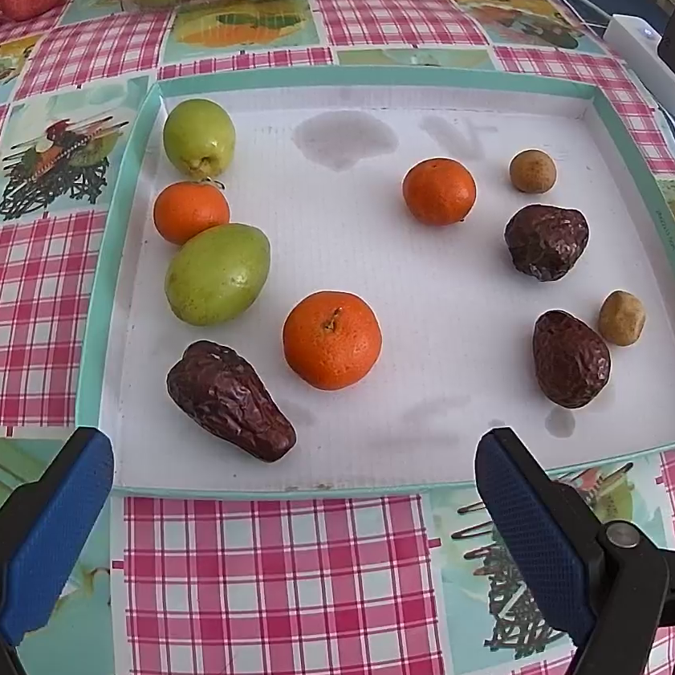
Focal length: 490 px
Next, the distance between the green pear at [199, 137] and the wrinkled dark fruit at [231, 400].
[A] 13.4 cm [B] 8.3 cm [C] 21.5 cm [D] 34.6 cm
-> [A] 13.4 cm
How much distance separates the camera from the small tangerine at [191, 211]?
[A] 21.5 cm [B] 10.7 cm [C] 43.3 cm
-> [A] 21.5 cm
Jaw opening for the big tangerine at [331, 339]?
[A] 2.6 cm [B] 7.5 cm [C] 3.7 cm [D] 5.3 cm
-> [C] 3.7 cm
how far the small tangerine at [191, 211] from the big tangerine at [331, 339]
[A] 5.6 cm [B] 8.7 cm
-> [B] 8.7 cm
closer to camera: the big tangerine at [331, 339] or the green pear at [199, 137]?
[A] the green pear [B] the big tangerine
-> [B] the big tangerine
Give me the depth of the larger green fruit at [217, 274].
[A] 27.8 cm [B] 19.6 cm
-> [B] 19.6 cm
